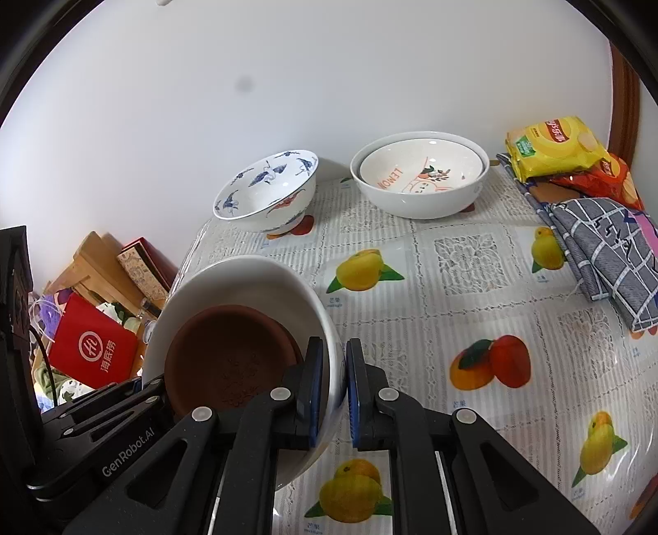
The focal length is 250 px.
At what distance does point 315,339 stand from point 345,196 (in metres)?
0.34

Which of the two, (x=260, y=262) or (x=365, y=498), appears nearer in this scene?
(x=260, y=262)

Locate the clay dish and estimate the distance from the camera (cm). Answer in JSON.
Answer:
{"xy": [230, 362], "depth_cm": 12.8}

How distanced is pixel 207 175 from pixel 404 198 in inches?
16.18

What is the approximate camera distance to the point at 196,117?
35.2cm

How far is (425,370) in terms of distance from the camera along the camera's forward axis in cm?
21.1

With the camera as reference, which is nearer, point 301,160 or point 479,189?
point 479,189

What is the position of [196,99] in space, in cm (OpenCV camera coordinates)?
(-25.1, -33.0, 32.2)

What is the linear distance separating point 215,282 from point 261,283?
0.03 m

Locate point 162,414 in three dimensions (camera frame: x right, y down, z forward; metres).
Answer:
(-0.079, 0.061, 0.085)

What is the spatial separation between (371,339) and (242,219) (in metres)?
0.22

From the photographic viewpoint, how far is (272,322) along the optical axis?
121mm

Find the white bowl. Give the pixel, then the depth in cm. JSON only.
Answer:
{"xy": [243, 280], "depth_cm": 14.3}

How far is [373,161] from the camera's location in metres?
0.36

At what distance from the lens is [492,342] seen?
0.667ft

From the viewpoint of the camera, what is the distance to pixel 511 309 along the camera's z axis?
0.701ft

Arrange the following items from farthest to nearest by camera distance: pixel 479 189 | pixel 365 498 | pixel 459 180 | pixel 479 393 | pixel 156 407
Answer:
pixel 459 180 > pixel 479 189 > pixel 479 393 > pixel 365 498 > pixel 156 407

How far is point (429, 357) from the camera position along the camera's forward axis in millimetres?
217

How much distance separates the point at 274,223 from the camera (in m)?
0.34
